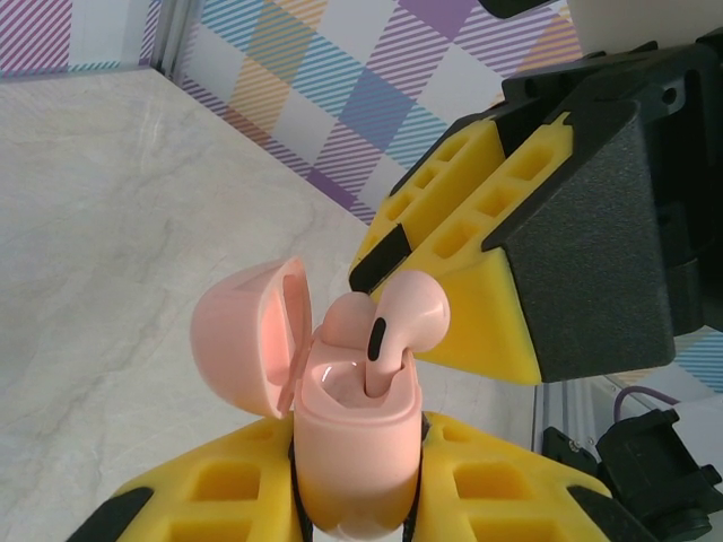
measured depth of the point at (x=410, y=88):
24 in
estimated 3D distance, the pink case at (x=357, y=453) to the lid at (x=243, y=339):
1 in
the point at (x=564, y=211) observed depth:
3 in
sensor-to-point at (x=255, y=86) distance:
28 in
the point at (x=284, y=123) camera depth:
28 in
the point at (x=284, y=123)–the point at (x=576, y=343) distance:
27 in
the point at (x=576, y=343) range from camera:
4 in
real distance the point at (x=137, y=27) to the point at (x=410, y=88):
16 in
